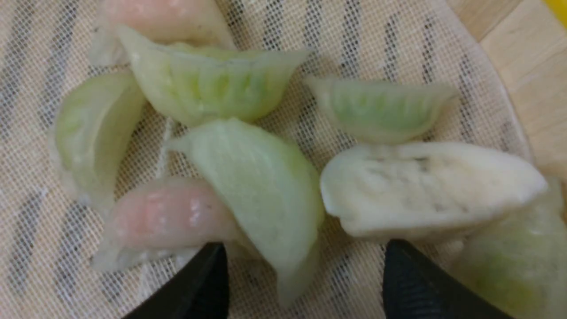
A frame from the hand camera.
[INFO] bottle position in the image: No bottle visible
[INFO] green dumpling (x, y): (x=261, y=195)
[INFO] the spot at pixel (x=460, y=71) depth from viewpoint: 5.4 inches
